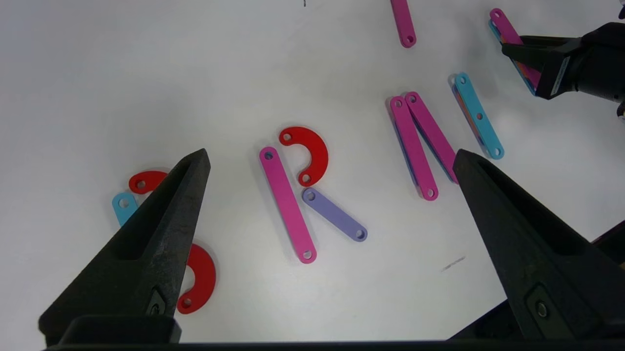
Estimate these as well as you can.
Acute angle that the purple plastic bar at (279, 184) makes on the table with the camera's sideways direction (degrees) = 68
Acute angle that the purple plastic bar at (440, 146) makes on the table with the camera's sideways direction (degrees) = 58
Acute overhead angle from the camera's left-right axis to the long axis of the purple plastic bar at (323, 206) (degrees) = 37
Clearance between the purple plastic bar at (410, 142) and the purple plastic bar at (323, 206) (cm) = 8
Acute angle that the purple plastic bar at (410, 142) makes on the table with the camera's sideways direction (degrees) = 70
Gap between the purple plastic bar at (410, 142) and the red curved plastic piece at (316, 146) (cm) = 9
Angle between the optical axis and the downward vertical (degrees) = 13
